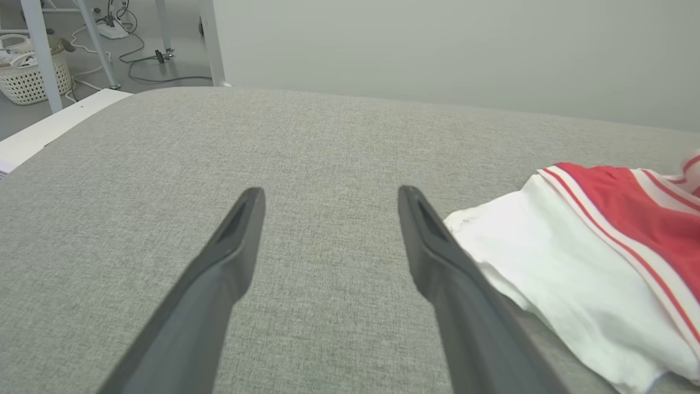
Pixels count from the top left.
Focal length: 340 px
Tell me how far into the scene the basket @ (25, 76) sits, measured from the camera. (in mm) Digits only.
925
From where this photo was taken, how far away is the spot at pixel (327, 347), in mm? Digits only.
169
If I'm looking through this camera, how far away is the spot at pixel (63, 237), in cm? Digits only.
20.2
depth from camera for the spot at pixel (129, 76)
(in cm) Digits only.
119.3
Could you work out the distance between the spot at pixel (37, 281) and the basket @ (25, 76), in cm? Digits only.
121.2
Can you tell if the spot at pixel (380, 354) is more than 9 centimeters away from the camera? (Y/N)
Y
